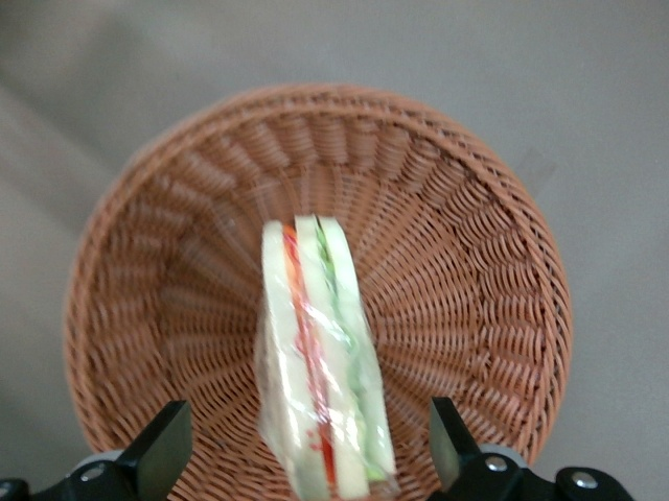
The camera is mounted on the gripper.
Answer this for the image: pixel [63, 140] closer to the camera than the sandwich seen at [319, 364]? Yes or no? -> no
Not the pixel distance, the real one: how far is the sandwich seen at [319, 364] from pixel [63, 140]? Use a full sentence. -> The distance separating the sandwich seen at [319, 364] and pixel [63, 140] is roughly 0.23 m.
i need the depth for pixel [308, 454]
Use a full sentence. -> Along the camera's viewing axis, pixel [308, 454] is 0.17 m out.
How far is pixel [37, 100] from me, looking through this camera? Use a full sentence. -> The z-distance from the camera to pixel [37, 100] is 0.27 m.
Give the depth of pixel [205, 397] relative to the camera. Use a full sentence. -> From the viewpoint of this photo, pixel [205, 397] is 0.28 m away.
Given 0.5 m, is pixel [236, 196] nearer the camera than that? Yes or no? -> yes
Is pixel [440, 119] nearer than 0.5 m to the camera or not? Yes or no? -> yes
In this photo, does pixel [106, 287] lie less than 0.3 m from the point the shot was taken from? Yes or no? -> yes
